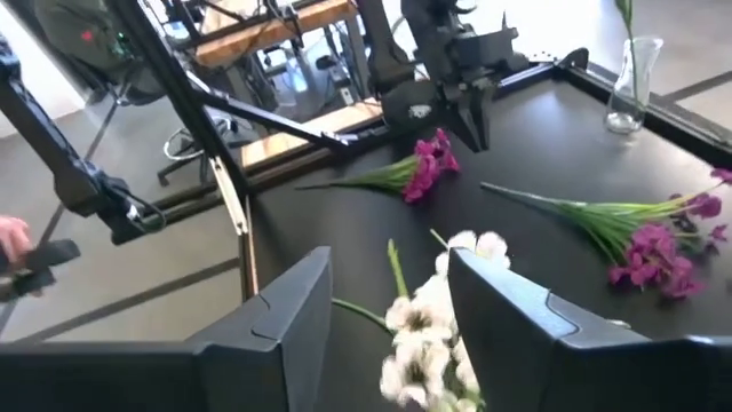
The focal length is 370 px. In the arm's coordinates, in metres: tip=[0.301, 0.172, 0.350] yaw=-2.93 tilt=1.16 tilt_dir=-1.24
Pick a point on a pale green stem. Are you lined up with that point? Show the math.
Pale green stem: at (344, 303)
Spot straight below the gripper: below the picture
Error right in the picture: about -0.141 m
Error up in the picture: about 0.207 m
Picture right, in the arm's axes = (cos(yaw), sin(yaw)) = (cos(-2.93), sin(-2.93)) = (-0.978, -0.210)
Picture up, in the arm's axes = (-sin(yaw), cos(yaw)) = (0.210, -0.978)
Move = error right * picture right + error up * picture up = -0.141 * (-0.978, -0.210) + 0.207 * (0.210, -0.978) = (0.181, -0.173) m
Goal = tip + move = (0.301, 0.172) + (0.181, -0.173) = (0.482, -0.001) m
Distance to move = sqrt(0.181^2 + (-0.173)^2) = 0.250 m
Lined up (within 0.02 m)? 0.250 >= 0.02, so no
